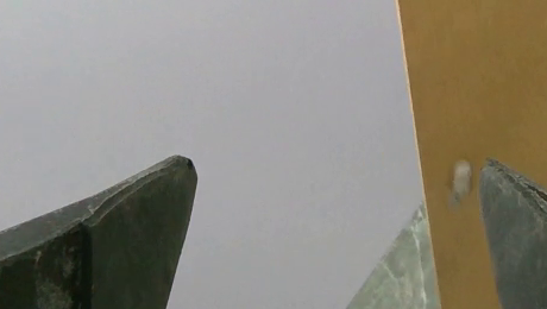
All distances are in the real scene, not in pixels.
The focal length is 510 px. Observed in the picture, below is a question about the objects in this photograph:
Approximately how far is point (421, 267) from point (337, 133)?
23.9cm

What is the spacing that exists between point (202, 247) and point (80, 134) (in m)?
0.22

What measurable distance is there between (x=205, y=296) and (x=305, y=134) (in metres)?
0.26

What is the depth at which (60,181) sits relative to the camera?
0.65m

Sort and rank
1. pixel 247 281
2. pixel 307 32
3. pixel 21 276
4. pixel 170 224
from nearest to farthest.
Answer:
pixel 21 276 → pixel 170 224 → pixel 307 32 → pixel 247 281

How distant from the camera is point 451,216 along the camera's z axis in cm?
23.2

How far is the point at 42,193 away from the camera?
645 millimetres

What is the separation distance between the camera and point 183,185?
0.15m

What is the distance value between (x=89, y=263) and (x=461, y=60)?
15.9 centimetres

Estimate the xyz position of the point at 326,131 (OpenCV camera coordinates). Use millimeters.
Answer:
(78, -34, 739)

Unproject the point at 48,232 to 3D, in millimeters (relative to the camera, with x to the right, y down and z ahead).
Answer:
(-39, 13, 98)

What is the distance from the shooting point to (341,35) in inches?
27.75

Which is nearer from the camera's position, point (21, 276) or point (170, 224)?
point (21, 276)

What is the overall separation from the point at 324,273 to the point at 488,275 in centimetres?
58.0

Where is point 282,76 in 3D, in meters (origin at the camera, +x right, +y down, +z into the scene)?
(0.014, -0.105, 0.693)

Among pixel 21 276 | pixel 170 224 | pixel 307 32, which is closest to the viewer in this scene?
pixel 21 276

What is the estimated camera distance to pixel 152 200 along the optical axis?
0.13 meters

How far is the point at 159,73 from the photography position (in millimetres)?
646

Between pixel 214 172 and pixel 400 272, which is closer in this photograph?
pixel 214 172

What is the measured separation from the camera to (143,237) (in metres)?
0.12

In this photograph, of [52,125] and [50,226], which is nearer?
[50,226]

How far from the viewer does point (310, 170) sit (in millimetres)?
750

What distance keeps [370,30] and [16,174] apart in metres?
0.48
